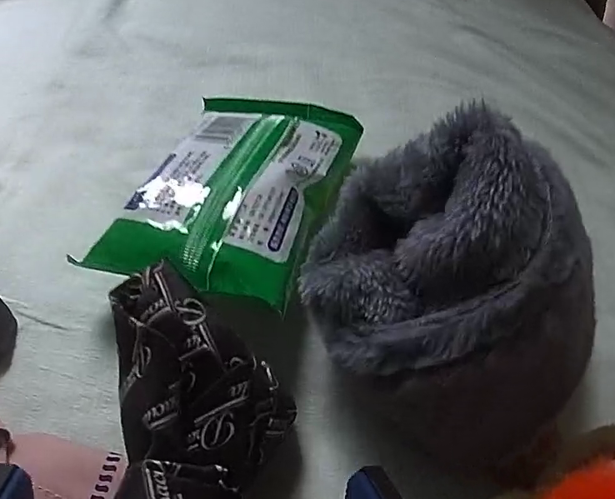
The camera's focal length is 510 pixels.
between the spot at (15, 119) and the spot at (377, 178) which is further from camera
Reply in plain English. I'd go with the spot at (15, 119).
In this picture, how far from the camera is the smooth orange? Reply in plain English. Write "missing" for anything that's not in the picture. missing
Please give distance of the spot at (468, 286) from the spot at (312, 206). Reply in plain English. Around 8.1 cm.
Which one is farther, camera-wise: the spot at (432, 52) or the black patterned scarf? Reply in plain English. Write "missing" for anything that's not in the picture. Farther: the spot at (432, 52)
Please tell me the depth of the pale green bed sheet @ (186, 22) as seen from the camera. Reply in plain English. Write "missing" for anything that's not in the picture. Roughly 31.9 cm.
